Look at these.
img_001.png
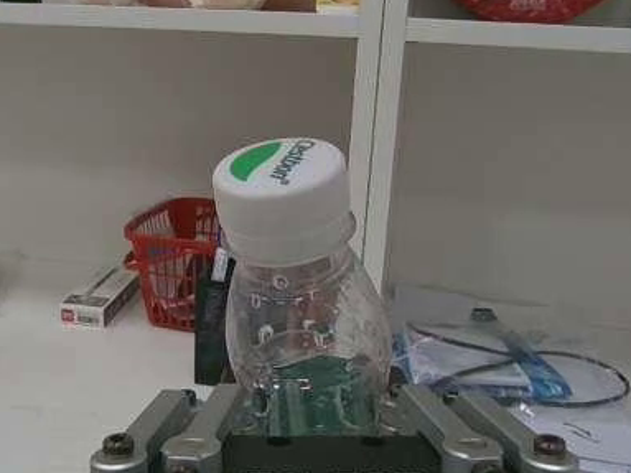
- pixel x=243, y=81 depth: 0.802 m.
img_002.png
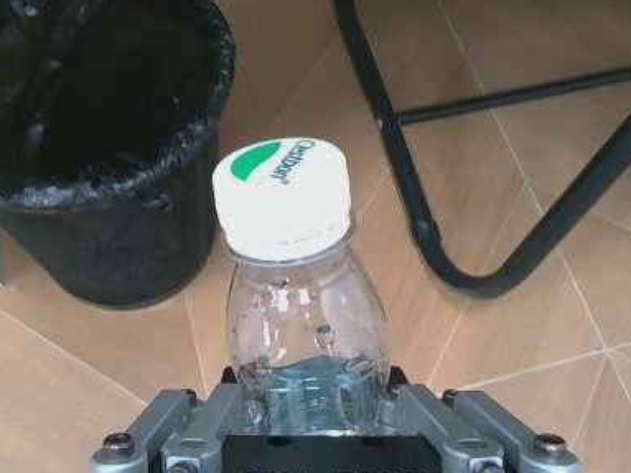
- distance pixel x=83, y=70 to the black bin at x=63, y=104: 0.046 m.
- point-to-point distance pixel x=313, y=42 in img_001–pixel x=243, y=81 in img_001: 0.101 m.
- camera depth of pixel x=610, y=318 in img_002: 0.712 m.
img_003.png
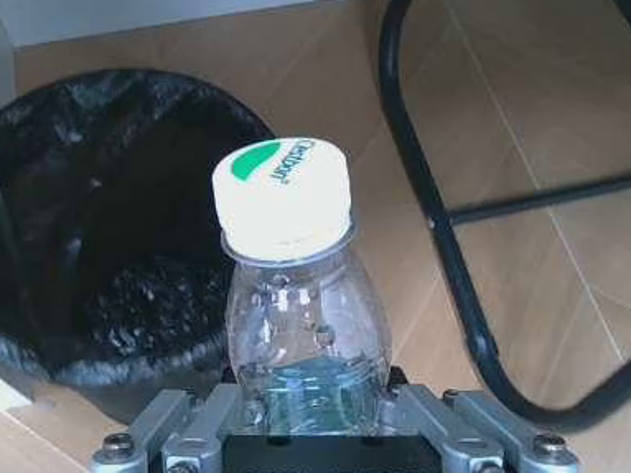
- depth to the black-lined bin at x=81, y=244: 0.589 m.
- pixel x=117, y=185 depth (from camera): 0.550 m.
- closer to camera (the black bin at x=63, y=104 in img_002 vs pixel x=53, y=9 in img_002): Pixel x=53, y=9 in img_002.
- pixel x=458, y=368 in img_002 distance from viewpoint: 0.674 m.
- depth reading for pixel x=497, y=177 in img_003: 0.797 m.
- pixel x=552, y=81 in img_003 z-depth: 0.873 m.
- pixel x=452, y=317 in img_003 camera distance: 0.706 m.
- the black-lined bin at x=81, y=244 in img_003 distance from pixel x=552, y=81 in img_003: 0.641 m.
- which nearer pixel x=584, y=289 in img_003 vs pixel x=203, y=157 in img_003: Pixel x=203, y=157 in img_003.
